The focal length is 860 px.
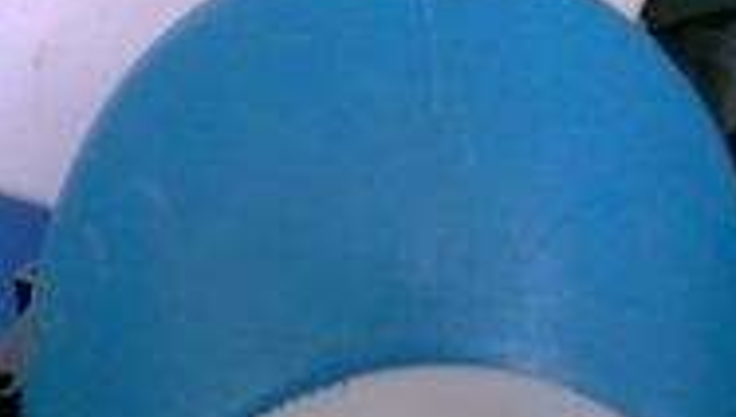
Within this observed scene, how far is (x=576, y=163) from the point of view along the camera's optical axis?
0.086 m

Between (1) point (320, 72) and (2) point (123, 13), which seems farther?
(2) point (123, 13)

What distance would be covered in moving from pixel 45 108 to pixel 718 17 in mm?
365

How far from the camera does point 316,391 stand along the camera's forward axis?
0.076 meters

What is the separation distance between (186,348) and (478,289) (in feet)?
0.091

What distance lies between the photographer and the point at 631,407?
0.265ft

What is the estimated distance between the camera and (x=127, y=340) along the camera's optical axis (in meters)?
0.082

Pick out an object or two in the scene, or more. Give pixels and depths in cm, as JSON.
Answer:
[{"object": "bottle", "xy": [395, 190], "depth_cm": 8.1}]

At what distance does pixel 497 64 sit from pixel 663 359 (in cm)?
3.3

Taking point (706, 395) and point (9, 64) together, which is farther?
point (9, 64)

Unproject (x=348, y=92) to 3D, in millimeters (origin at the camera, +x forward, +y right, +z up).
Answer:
(85, -2, 11)

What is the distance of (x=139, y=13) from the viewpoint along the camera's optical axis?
0.337 meters

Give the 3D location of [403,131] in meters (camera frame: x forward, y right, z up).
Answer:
(0.084, 0.003, 0.007)

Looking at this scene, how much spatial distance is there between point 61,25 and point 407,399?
0.990ft

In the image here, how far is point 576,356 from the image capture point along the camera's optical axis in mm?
80

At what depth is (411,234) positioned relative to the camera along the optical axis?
8.0cm

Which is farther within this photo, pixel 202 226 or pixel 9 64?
pixel 9 64

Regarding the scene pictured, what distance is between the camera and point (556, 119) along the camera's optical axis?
88mm
